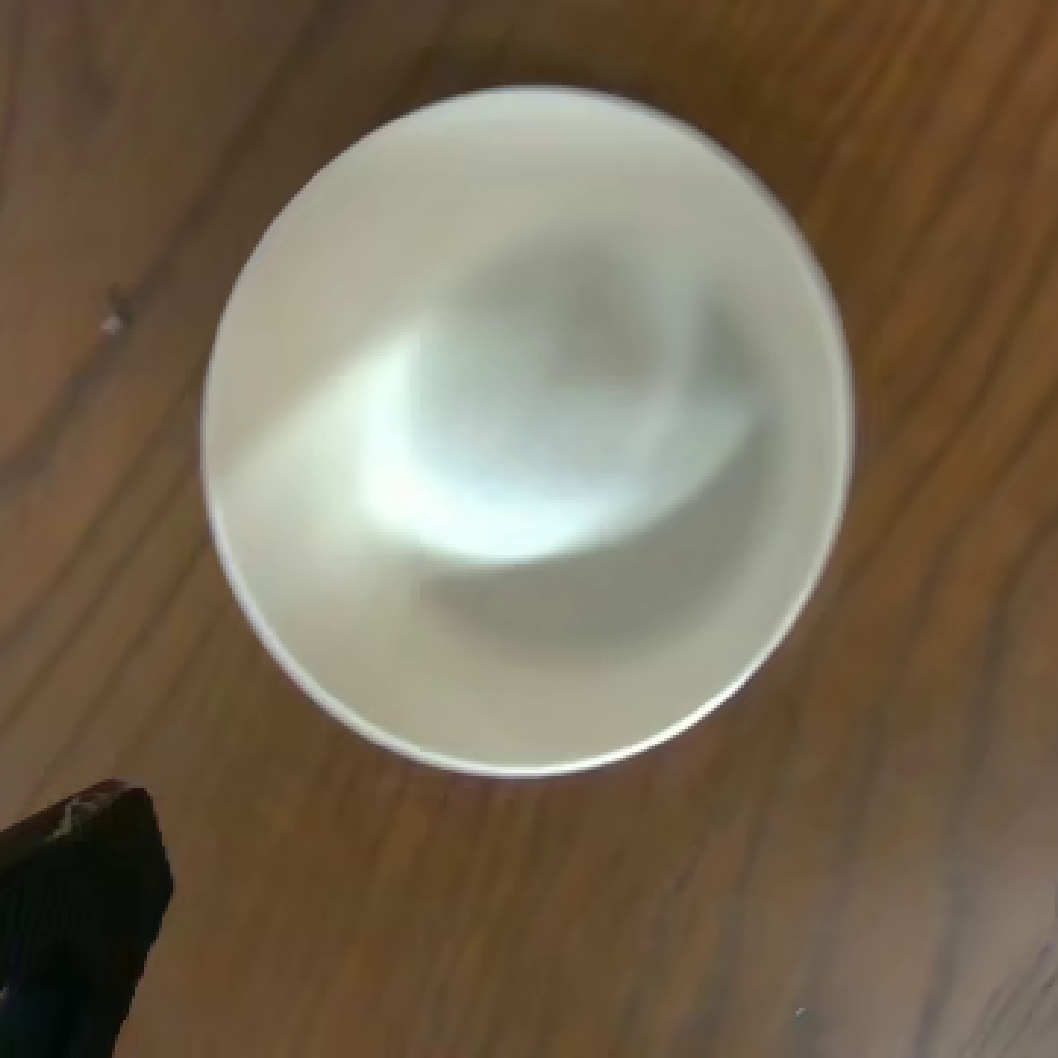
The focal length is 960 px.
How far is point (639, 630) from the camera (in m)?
0.20
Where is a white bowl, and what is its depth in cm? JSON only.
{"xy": [512, 671], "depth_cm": 19.7}
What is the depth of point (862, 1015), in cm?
19.8
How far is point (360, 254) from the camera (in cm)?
19.2
